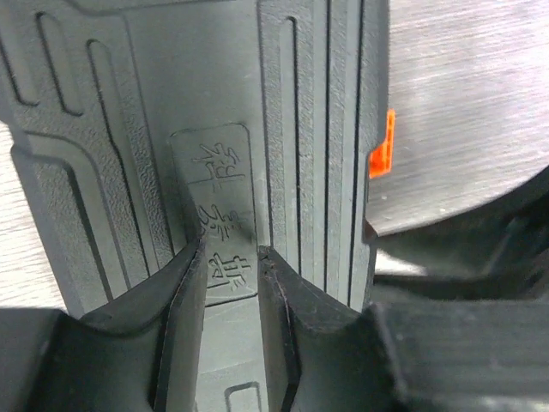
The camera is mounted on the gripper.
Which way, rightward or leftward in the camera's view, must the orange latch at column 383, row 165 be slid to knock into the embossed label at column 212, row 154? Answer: leftward
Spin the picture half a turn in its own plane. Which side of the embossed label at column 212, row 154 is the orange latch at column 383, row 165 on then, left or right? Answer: left
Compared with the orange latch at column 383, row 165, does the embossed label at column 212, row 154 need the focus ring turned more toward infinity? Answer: no
